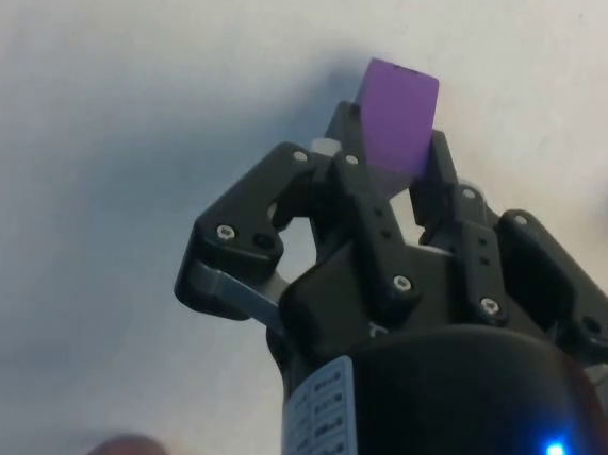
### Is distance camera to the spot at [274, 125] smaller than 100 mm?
no

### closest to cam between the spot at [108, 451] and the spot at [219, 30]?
spot at [219, 30]

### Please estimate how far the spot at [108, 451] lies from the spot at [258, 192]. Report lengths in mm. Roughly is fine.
279

